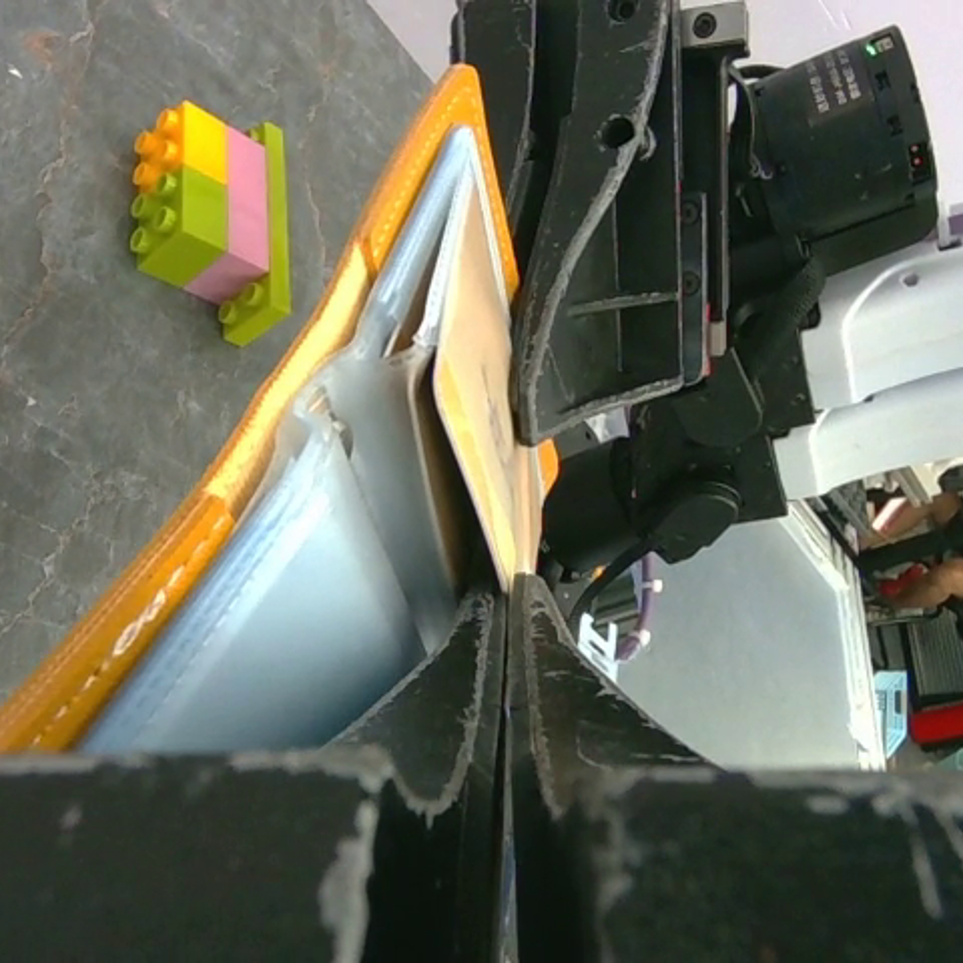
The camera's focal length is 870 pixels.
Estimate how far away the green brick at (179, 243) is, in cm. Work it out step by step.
Real size ~ 4.2 cm
Edges: (179, 171), (179, 285)
Size in the image = 285 - 171 = 114 px
Depth = focal length * real size / size in the image = 870 * 4.2 / 114 = 32.1 cm
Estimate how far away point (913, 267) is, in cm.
32.3
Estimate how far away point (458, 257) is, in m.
0.137
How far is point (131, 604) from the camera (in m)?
0.089
